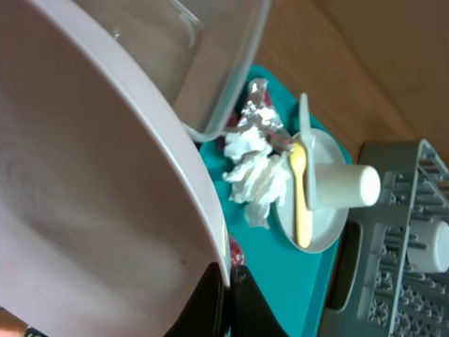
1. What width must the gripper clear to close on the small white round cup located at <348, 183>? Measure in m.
0.061m
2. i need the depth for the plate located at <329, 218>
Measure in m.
0.502m
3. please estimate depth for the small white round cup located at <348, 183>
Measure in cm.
43.1cm
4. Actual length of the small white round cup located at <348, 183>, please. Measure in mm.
90mm
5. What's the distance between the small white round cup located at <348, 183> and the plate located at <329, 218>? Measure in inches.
3.7in
